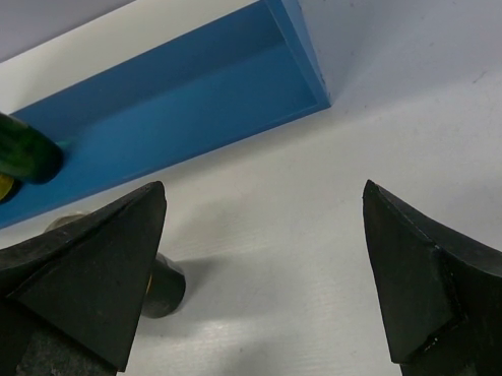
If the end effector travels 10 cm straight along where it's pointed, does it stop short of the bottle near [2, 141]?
yes
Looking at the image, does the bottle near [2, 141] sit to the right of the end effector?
no
